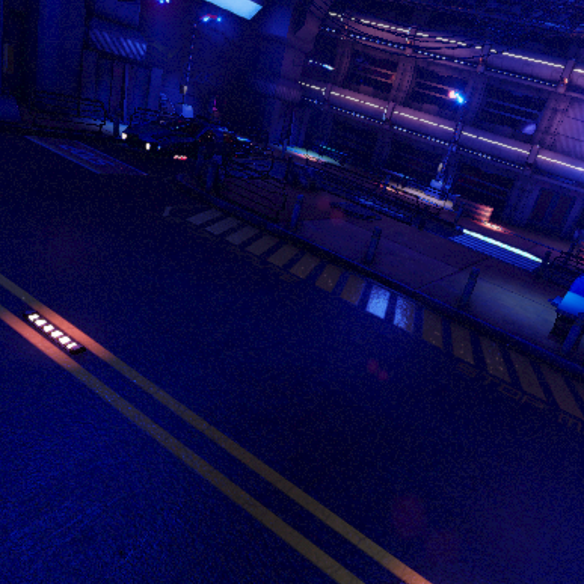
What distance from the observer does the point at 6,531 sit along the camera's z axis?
442cm

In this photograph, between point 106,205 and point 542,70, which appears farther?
point 542,70

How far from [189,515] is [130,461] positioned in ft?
3.12

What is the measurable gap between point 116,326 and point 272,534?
4.31 meters

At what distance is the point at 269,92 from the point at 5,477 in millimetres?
31702

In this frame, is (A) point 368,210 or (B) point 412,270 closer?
(B) point 412,270

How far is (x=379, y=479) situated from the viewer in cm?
583

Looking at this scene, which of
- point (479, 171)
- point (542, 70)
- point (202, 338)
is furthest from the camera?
point (479, 171)

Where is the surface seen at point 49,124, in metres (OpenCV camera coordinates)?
(-8.95, -6.29, 19.82)

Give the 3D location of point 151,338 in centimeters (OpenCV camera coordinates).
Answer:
(-208, 73, 773)

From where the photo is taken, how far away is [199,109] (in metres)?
32.7

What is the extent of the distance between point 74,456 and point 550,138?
29204 millimetres

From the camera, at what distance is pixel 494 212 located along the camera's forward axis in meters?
29.3

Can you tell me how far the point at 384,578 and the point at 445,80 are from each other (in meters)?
31.6

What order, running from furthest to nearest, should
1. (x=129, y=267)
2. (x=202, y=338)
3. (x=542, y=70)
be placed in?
(x=542, y=70)
(x=129, y=267)
(x=202, y=338)

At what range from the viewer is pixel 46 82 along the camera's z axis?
71.3 feet

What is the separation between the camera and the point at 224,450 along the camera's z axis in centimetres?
579

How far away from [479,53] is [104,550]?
30914mm

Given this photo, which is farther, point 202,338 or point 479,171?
point 479,171

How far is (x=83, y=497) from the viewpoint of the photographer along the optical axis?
4871 mm

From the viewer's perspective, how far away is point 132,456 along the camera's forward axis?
17.9 feet

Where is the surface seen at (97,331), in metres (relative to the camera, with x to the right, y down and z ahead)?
(-2.81, 0.59, 7.61)

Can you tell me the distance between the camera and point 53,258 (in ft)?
31.4
